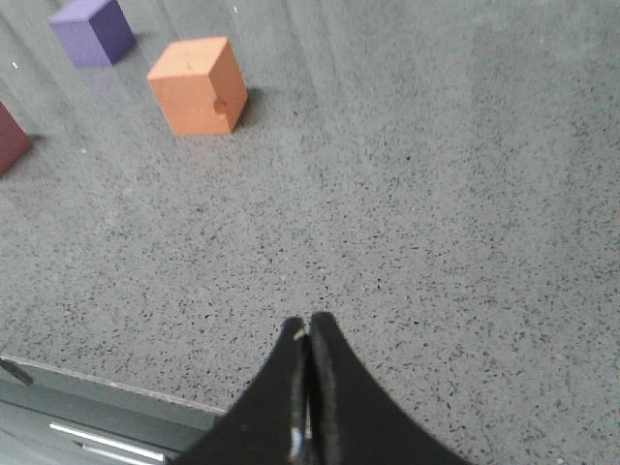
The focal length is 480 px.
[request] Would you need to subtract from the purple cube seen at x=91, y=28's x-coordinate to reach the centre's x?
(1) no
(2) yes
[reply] 1
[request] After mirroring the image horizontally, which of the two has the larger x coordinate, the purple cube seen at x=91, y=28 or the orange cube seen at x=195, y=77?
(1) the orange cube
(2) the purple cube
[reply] 2
